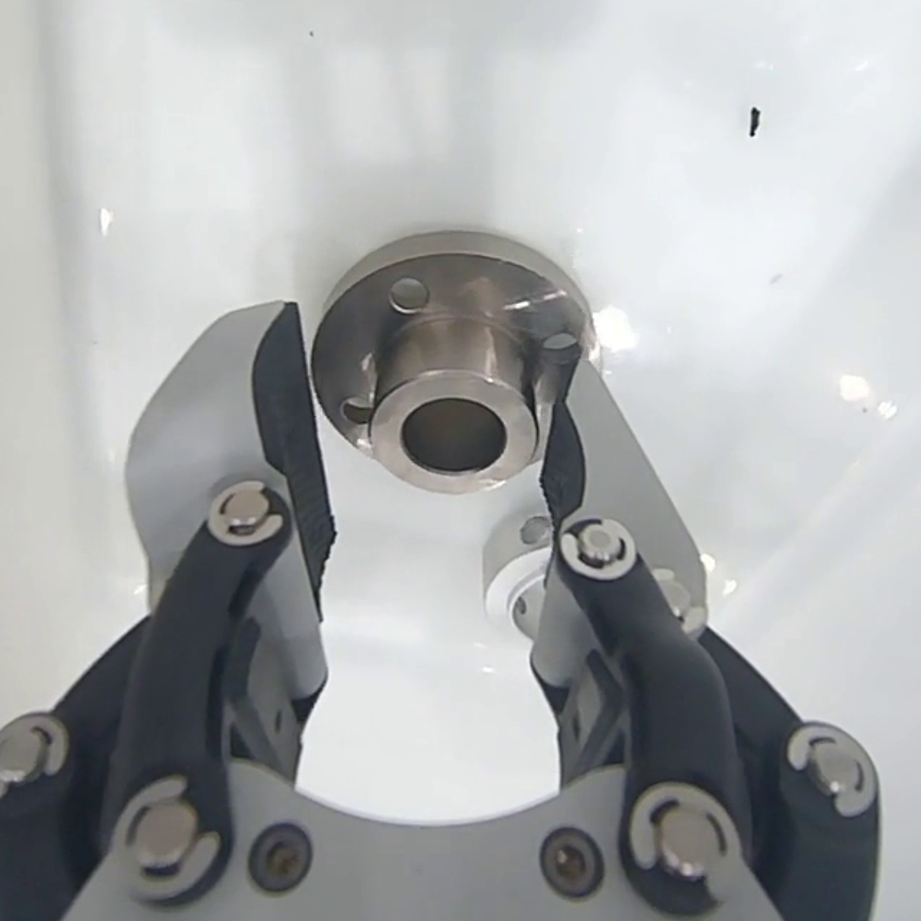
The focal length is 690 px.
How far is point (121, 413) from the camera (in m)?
0.152
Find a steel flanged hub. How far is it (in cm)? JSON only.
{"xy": [454, 374], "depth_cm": 11.4}
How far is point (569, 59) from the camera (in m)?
0.105
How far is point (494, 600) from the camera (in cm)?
17.0
